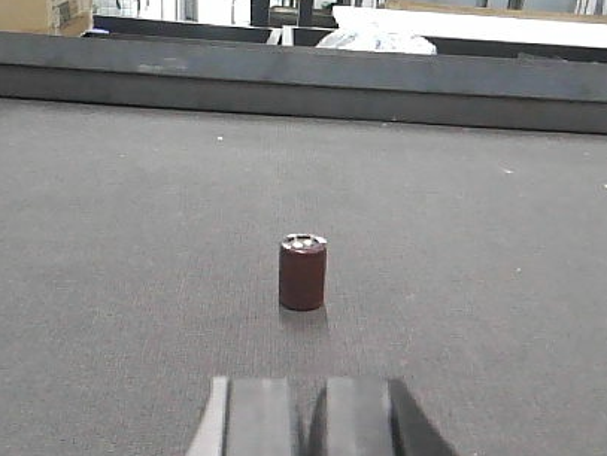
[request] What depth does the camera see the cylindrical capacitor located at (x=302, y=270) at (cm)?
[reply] Approximately 45.2 cm
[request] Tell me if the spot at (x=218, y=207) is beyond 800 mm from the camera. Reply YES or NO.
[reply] NO
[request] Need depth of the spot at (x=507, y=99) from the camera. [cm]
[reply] Approximately 90.7 cm
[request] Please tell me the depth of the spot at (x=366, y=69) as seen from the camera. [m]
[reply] Approximately 0.886 m
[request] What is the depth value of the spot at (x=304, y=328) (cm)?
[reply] Approximately 44.7 cm
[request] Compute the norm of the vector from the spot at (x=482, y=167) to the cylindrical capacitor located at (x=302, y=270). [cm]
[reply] Approximately 37.6 cm
